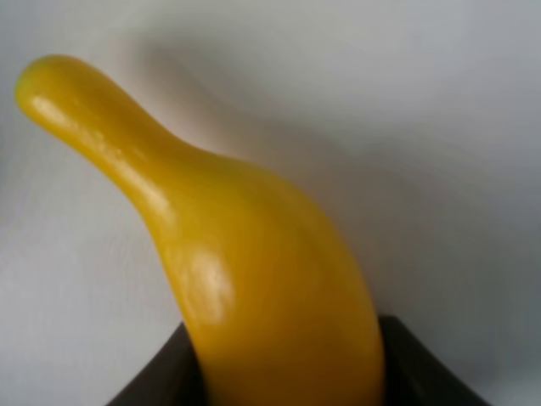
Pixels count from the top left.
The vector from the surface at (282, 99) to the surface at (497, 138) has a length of five centimetres.
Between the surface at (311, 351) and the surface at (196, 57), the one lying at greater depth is the surface at (196, 57).
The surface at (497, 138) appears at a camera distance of eleven centimetres.
